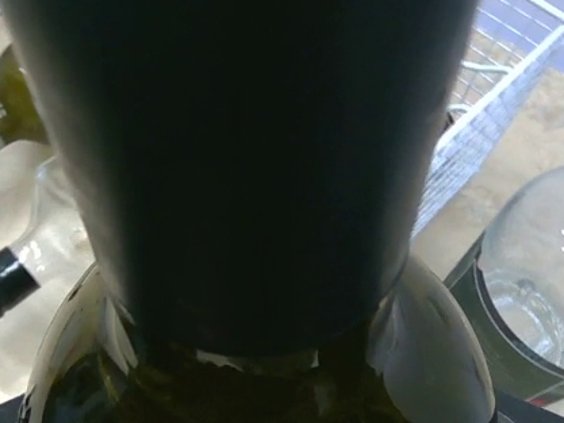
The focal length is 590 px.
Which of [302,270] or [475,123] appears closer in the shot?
[302,270]

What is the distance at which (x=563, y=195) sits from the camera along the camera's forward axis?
25.0 cm

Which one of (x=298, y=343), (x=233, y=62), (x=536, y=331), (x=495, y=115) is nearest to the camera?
(x=233, y=62)

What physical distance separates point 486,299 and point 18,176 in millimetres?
309

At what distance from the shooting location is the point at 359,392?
0.250ft

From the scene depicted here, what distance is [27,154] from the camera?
1.338ft

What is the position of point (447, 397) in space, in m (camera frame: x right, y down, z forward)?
(0.024, 0.027, 0.084)

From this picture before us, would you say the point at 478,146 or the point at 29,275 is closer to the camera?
the point at 29,275

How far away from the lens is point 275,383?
72 mm

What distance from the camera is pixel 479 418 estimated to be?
8.8cm

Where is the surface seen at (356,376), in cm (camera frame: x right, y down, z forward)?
(1.0, 2.2, 7.6)

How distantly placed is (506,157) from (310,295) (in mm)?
424

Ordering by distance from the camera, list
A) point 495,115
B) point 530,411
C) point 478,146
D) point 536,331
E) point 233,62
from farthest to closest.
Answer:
1. point 478,146
2. point 495,115
3. point 536,331
4. point 530,411
5. point 233,62

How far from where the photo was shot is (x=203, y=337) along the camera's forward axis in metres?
0.067

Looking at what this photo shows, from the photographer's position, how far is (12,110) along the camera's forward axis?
35.5 centimetres

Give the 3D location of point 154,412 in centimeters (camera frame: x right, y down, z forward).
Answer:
(-1.6, 2.5, 7.3)

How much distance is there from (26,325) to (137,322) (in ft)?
1.021

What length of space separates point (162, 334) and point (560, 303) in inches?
8.41

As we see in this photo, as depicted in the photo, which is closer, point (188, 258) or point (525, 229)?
point (188, 258)

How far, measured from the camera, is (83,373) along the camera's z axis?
0.081 meters

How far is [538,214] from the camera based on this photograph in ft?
0.832

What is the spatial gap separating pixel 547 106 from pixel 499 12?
0.175 meters

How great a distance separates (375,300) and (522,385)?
0.234 m
